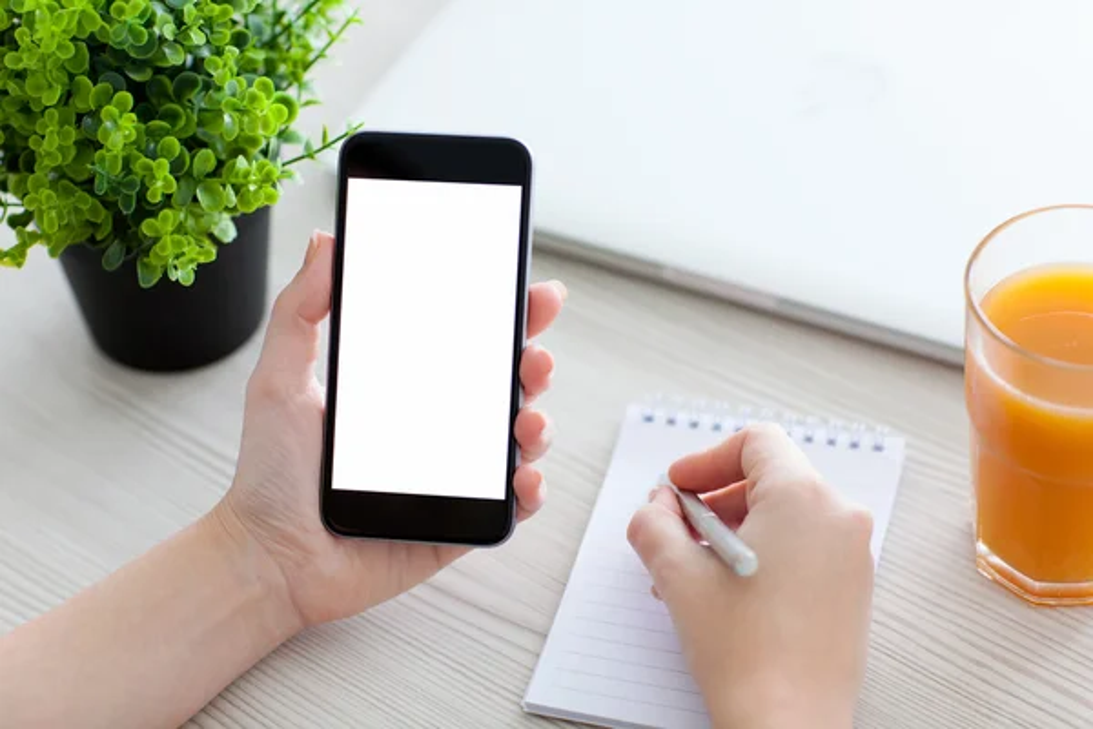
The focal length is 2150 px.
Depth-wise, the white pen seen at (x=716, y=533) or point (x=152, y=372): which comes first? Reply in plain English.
In this photo, of the white pen seen at (x=716, y=533) and point (x=152, y=372), the one closer to the camera is the white pen seen at (x=716, y=533).
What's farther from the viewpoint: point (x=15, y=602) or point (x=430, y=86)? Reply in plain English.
Between point (x=15, y=602) and point (x=430, y=86), the object deeper in the scene is point (x=430, y=86).
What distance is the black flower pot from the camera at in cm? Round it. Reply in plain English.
The black flower pot lies at roughly 94 cm from the camera.
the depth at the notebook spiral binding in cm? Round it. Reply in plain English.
Relative to the camera, the notebook spiral binding sits at a depth of 93 cm.
